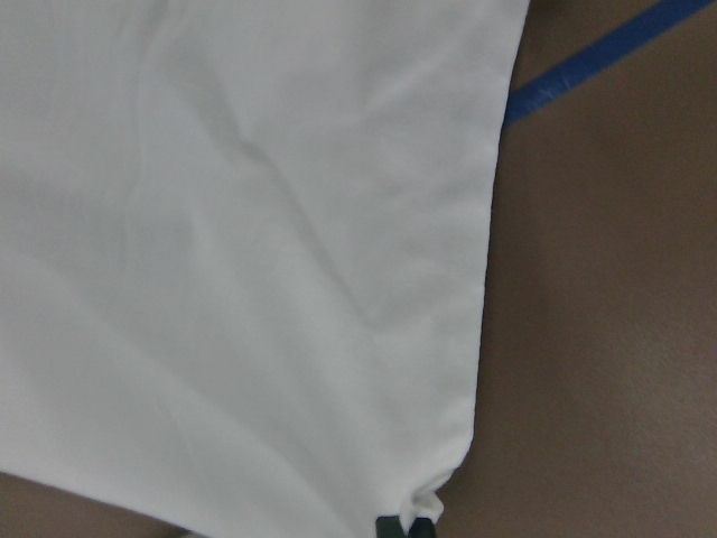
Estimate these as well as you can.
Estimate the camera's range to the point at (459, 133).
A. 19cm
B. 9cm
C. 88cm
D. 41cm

A

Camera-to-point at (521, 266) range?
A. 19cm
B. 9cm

A

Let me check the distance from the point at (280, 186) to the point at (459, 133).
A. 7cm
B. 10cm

A

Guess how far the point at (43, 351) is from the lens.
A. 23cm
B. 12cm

A

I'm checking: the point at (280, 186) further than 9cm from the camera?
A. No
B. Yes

B

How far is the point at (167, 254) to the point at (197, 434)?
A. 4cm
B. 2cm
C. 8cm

C

